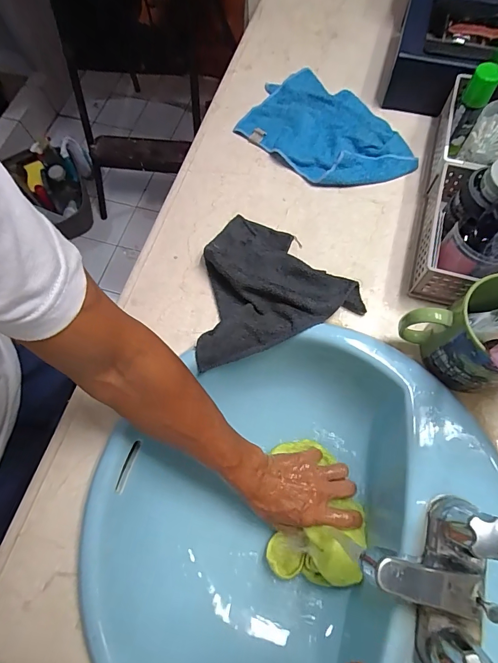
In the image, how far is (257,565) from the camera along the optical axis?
18.43 inches

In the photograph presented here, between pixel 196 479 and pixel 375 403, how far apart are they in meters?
0.254

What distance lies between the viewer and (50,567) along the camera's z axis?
0.391 m

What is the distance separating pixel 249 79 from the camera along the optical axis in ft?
2.161

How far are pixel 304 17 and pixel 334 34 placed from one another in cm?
8.7

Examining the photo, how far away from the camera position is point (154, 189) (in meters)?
1.571

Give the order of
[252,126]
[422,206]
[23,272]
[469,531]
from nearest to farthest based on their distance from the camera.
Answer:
[23,272]
[469,531]
[422,206]
[252,126]

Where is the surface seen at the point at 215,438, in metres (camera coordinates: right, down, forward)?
(-0.036, 0.115, 0.387)

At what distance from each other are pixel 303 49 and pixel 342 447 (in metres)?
0.707

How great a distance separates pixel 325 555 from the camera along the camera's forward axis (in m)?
0.433

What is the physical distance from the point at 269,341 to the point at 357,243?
0.662 feet

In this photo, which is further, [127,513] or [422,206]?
[422,206]

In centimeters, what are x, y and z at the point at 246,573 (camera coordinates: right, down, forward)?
(-0.3, 31.1, 46.3)

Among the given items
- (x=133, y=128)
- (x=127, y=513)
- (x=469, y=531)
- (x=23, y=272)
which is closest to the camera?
(x=23, y=272)

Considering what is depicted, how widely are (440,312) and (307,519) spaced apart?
28.3cm

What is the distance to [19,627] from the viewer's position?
0.374 m

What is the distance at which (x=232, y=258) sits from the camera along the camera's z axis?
481 mm

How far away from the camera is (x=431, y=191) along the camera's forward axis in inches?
20.15

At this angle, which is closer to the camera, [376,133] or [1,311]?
[1,311]

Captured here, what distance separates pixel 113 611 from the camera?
379mm

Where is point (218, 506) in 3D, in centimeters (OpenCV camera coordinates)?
(-4.1, 23.5, 48.4)

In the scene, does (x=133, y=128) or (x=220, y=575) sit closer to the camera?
(x=220, y=575)

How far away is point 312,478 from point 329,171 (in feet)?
1.421
